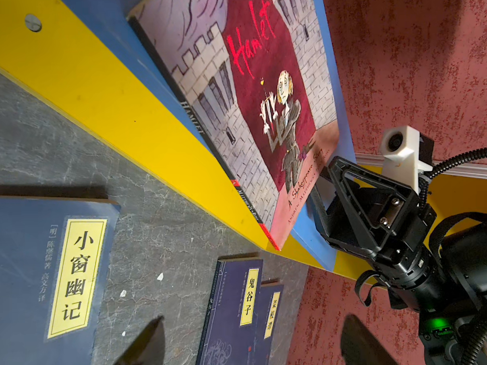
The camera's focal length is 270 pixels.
The distance separating the yellow label at pixel (83, 237) from the fingertips is one hundred ninety-nine millimetres.
The navy book at pixel (228, 324) has a depth from the camera of four hundred fifty-seven millimetres.
To line up with the navy book at pixel (228, 324), the gripper must shift left.
